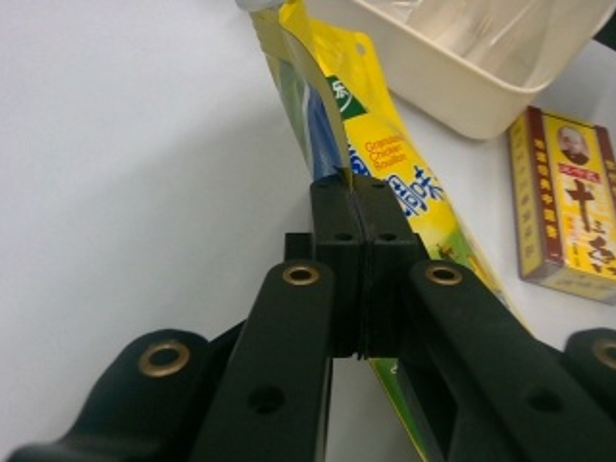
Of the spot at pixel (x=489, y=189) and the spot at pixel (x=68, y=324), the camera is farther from the spot at pixel (x=489, y=189).
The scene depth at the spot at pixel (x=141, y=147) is 22.6cm.
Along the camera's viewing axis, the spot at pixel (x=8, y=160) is 20.8cm out.
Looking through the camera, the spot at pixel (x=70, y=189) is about 20.5cm away.
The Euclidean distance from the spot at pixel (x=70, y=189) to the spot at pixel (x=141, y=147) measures 4.2cm.
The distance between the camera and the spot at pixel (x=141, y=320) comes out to 18.0cm.
